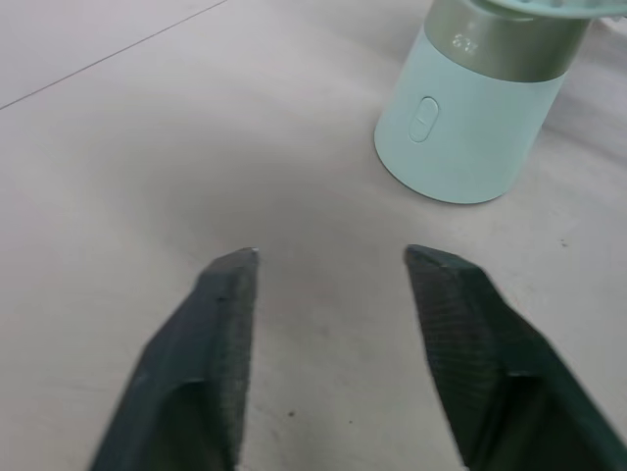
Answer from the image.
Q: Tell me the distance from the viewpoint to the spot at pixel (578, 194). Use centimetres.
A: 20.0 cm
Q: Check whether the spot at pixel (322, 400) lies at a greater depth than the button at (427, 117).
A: Nope
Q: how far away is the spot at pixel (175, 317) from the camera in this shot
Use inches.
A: 2.7 in
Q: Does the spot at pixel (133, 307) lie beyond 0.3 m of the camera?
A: Nope
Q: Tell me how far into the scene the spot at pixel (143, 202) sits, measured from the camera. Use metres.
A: 0.171 m
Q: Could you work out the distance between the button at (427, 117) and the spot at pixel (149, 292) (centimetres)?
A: 13.6 cm
